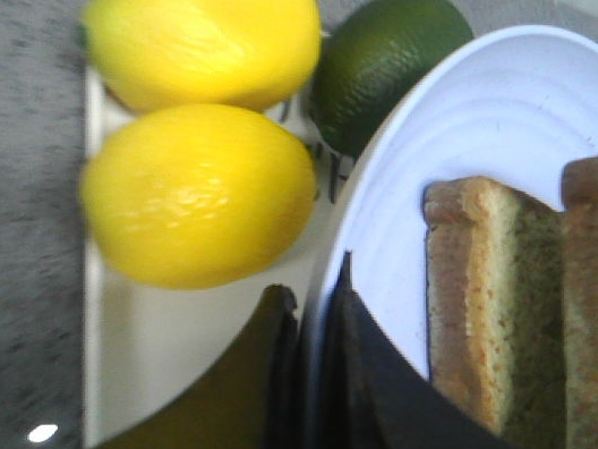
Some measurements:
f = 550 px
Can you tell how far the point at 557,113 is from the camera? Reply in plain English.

Close to 202mm.

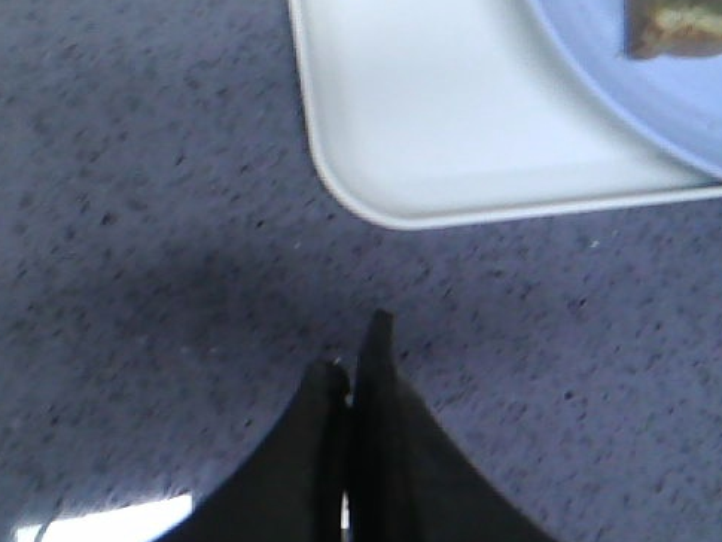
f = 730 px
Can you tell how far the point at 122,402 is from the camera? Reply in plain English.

Close to 246mm.

